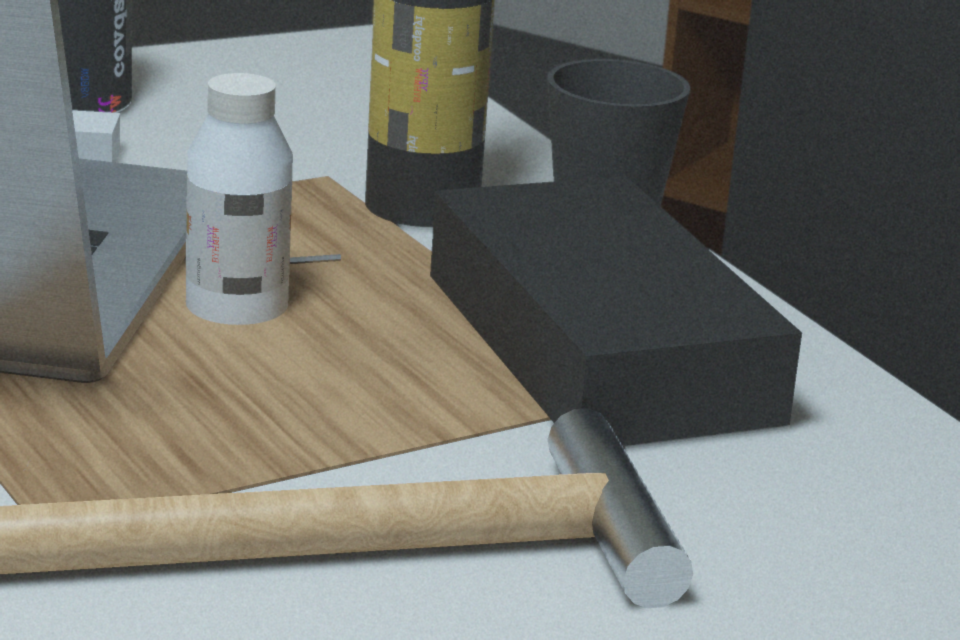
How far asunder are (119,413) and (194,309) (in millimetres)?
104

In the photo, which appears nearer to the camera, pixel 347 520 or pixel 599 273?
pixel 347 520

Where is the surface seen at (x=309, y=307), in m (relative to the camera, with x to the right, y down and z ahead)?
(-0.079, -0.006, 1.058)

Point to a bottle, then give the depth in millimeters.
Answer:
[239,205], 1011 millimeters

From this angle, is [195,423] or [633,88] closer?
[195,423]

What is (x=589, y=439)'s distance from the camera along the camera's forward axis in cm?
90.4

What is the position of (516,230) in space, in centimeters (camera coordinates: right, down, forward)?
(1.7, -4.1, 104.0)

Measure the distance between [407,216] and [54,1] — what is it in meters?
0.341

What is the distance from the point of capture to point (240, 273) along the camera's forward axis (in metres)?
1.025

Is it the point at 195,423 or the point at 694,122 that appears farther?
the point at 694,122

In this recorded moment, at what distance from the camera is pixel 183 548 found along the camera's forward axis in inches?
32.85

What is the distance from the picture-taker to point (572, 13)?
430.1 centimetres

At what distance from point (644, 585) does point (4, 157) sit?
0.983 feet

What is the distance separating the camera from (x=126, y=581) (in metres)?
0.834

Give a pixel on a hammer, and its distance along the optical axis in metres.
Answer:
(376, 519), 0.849 metres

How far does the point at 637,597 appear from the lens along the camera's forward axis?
838mm

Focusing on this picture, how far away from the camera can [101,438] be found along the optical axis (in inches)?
36.57

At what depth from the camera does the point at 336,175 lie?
1.216 m

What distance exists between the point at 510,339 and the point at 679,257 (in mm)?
87
